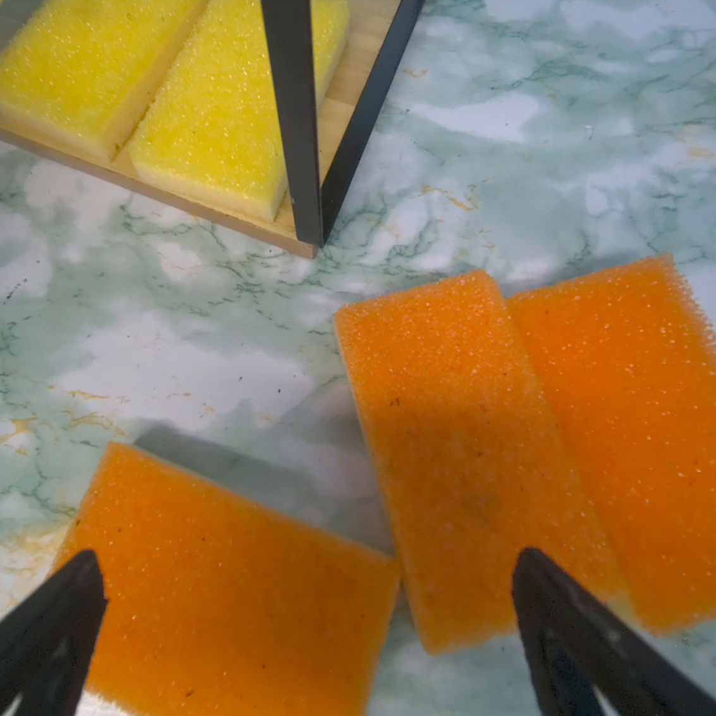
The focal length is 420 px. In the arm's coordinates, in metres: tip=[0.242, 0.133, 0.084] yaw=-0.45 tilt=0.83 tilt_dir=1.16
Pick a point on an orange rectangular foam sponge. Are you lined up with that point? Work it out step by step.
Orange rectangular foam sponge: at (249, 604)
Where the gripper would land if lowered straight down: (309, 546)
Offset right in the image ≈ -0.020 m
Offset up in the image ≈ -0.018 m
Image right, in the arm's axes = (cos(yaw), sin(yaw)) = (cos(-0.45), sin(-0.45)) = (0.900, -0.435)
Image up, in the arm's axes = (-sin(yaw), cos(yaw)) = (0.435, 0.900)
Move = offset right * image right + offset up * image up = -0.020 * (0.900, -0.435) + (-0.018) * (0.435, 0.900) = (-0.026, -0.007) m
New position = tip + move = (0.242, 0.133) + (-0.026, -0.007) = (0.216, 0.126) m
Length of the move = sqrt((-0.026)^2 + (-0.007)^2) = 0.027 m
Lined up (within 0.02 m)? 0.027 >= 0.02, so no
